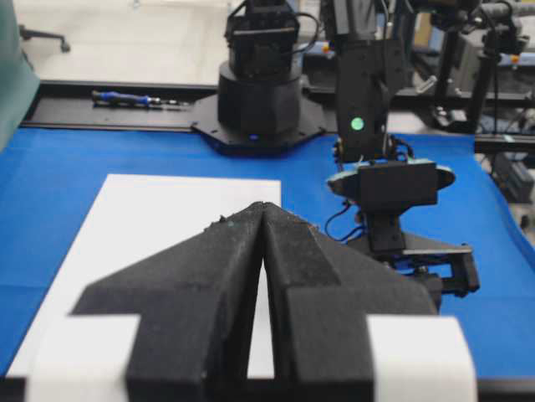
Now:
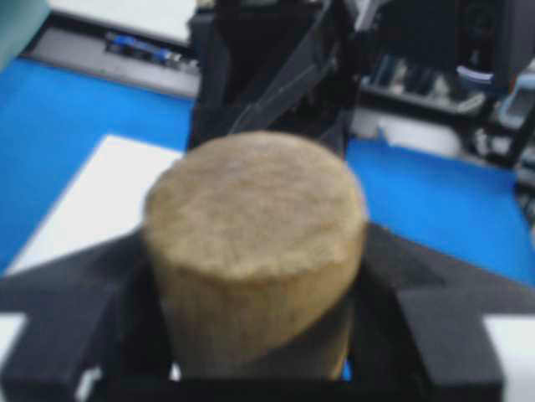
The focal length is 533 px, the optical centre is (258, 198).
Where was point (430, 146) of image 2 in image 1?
[396, 129]
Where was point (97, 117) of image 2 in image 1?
[98, 162]
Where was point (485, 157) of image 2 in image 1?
[446, 128]
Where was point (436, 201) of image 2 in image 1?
hidden
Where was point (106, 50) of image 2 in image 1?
[95, 106]
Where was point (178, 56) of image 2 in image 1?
[158, 99]
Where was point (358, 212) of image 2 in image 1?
moved
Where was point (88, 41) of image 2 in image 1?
[77, 102]
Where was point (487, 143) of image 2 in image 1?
[446, 117]
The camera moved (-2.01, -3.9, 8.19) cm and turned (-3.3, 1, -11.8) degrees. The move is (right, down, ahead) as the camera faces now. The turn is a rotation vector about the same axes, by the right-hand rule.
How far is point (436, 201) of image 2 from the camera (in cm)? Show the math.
In image 1: hidden, so can't triangulate
Depth by eye ≈ 65.4 cm
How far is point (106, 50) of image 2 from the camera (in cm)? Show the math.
In image 1: (95, 106)
Lens distortion: small
Without the rotation = (95, 106) rotated by (3.3, -1, 11.8) degrees = (108, 41)
Parallax in y = 41 - 50 = -9 px, too small to triangulate
Depth by eye ≈ 77.8 cm
